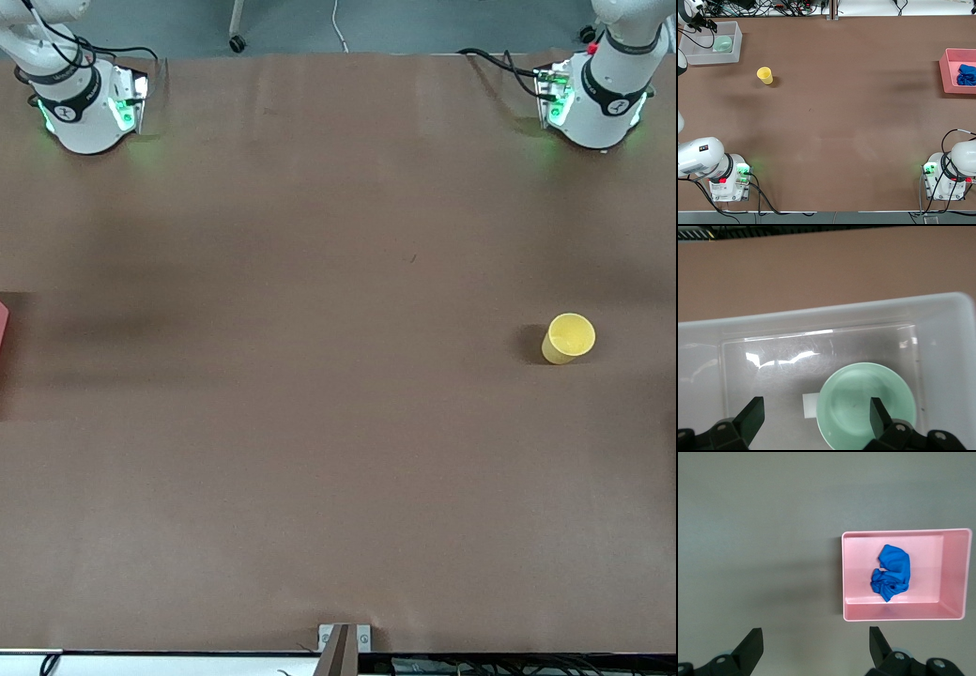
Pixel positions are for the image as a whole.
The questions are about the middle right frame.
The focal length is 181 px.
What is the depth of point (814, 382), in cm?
26.8
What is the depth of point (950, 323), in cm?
18.9
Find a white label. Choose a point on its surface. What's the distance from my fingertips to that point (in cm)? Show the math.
Where the fingertips would meet: pixel (817, 408), depth ≈ 16.4 cm
White label: pixel (811, 405), depth ≈ 26.7 cm
Forward = object depth − fingertip depth = 26.7 − 16.4 = 10.3 cm
Right of the fingertips ≈ -1.6 cm
Down from the fingertips ≈ 3.4 cm
Straight-line distance = √(forward² + right² + down²) = √(10.3² + (-1.6)² + 3.4²) = 11.0 cm
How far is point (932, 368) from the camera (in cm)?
23.3
